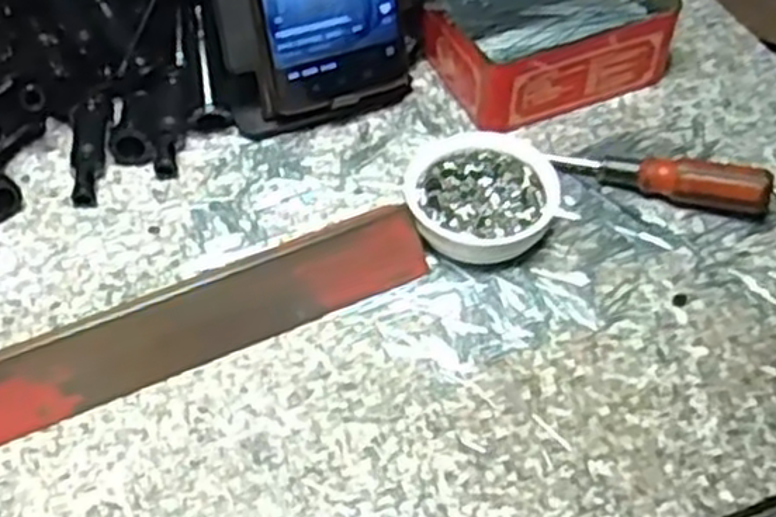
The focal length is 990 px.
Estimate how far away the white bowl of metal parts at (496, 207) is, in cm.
48.8
